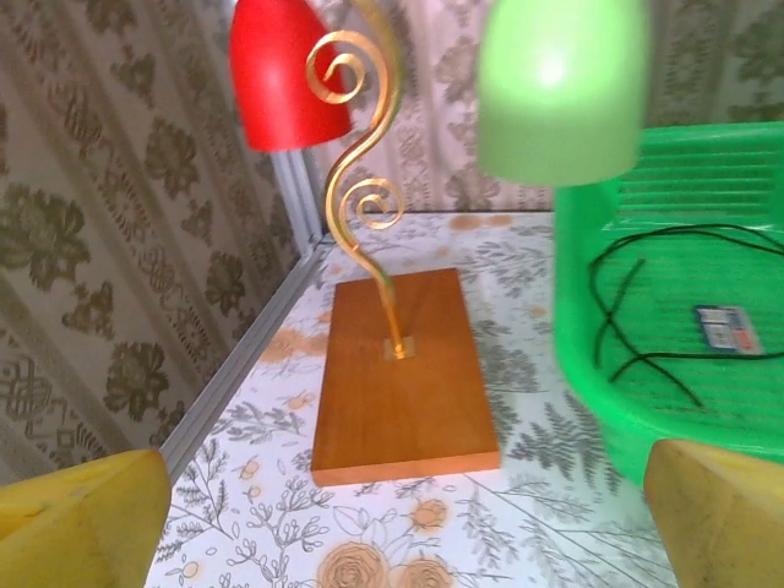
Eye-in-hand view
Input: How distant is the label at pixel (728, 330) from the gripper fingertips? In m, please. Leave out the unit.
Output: 0.365
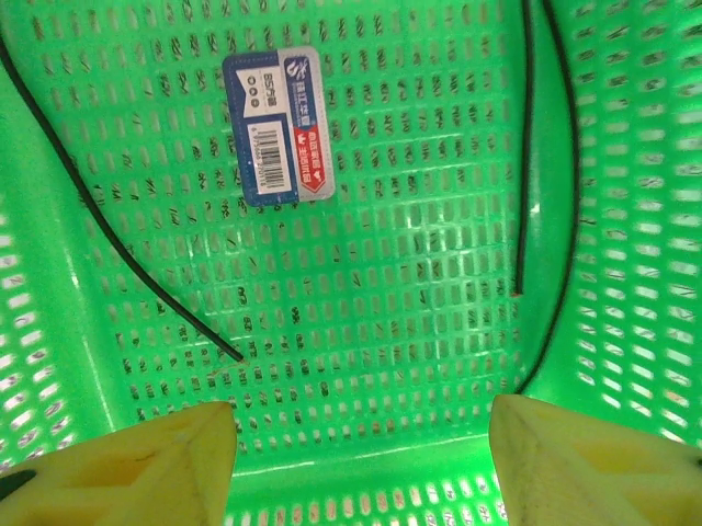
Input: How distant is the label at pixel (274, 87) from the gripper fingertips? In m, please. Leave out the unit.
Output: 0.119
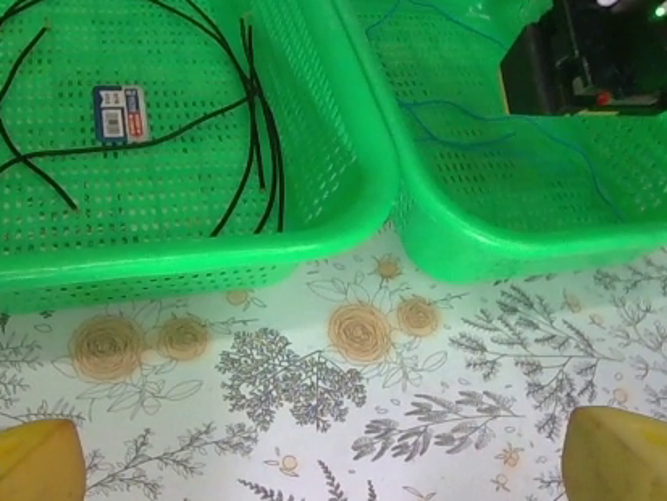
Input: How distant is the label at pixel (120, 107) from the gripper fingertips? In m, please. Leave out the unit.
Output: 0.390
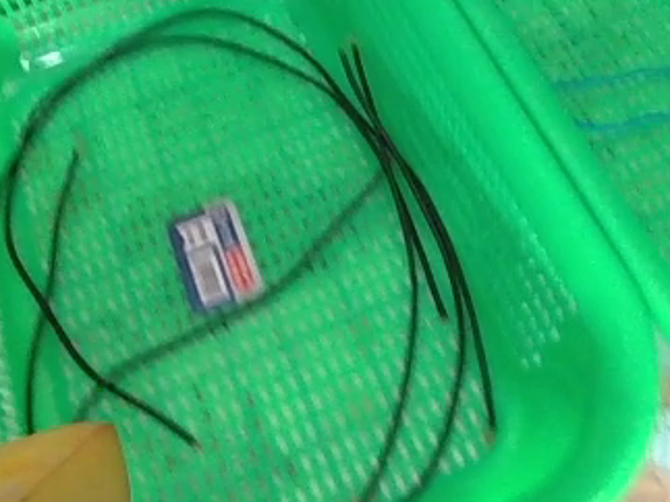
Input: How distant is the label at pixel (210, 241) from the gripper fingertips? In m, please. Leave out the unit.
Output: 0.316
